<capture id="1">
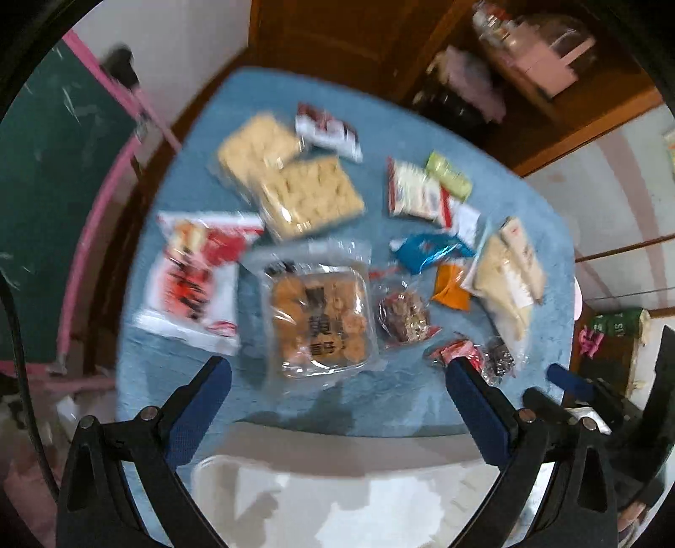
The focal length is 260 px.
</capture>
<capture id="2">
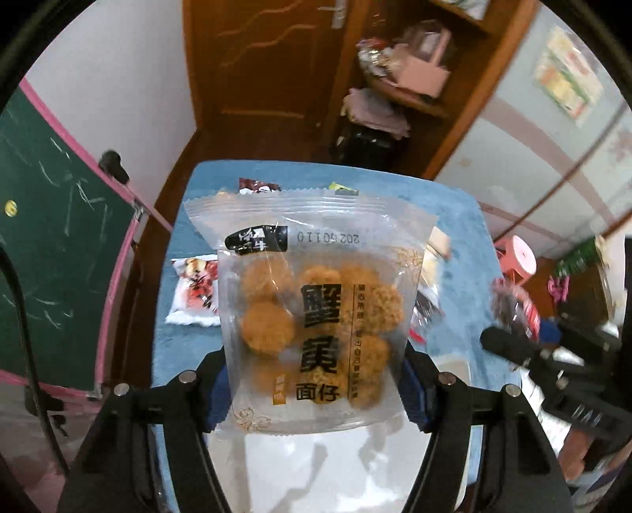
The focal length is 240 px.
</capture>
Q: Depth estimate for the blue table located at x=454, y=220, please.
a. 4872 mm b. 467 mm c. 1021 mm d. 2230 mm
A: b
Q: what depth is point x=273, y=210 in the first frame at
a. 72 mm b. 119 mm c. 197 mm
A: c
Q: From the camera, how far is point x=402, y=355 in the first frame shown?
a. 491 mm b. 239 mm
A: b
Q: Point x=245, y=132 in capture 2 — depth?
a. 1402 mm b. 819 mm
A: a
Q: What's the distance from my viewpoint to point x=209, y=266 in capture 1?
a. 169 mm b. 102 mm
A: a
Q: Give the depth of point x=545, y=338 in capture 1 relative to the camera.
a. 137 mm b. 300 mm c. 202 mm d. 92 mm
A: b
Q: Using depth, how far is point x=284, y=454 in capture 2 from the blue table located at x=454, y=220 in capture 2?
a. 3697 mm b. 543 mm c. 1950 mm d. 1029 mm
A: b
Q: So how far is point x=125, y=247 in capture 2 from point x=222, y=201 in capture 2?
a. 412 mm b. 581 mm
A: b
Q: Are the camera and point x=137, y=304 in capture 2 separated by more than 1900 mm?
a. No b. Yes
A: a
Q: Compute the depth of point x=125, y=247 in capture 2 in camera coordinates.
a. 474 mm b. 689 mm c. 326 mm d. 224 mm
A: a
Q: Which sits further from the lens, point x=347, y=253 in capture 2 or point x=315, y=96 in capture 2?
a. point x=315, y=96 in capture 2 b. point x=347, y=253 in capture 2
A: a
